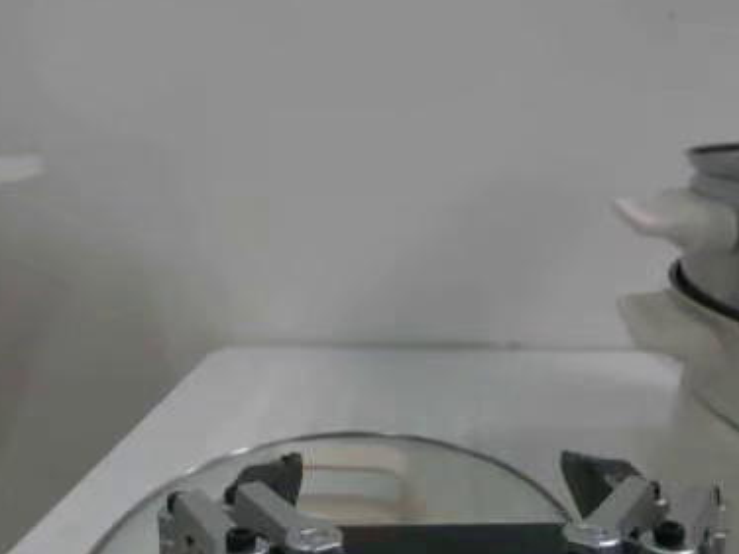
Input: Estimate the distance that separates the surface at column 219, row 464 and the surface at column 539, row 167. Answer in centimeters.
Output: 40.1 centimeters
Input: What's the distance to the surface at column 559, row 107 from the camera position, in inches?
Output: 24.1 inches
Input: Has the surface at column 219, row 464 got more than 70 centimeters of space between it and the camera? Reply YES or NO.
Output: NO
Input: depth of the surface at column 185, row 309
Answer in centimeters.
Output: 71.3 centimeters
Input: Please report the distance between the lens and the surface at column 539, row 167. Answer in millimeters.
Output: 630 millimeters
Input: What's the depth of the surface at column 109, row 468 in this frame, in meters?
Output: 0.471 meters
